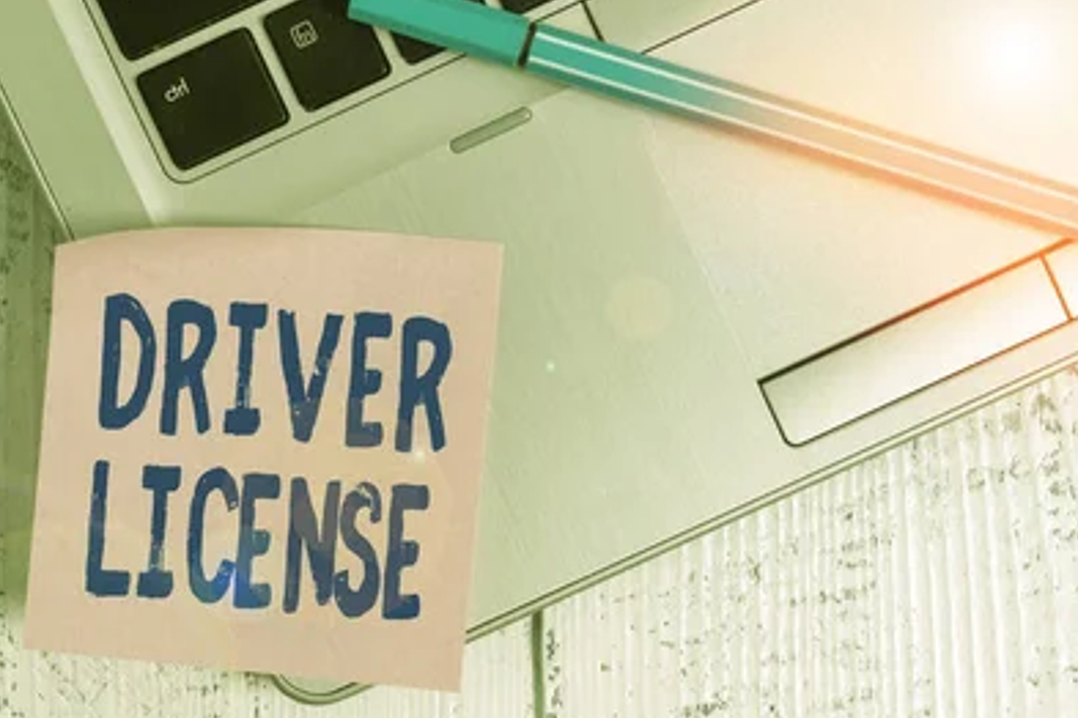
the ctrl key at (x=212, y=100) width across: 22 millimetres.
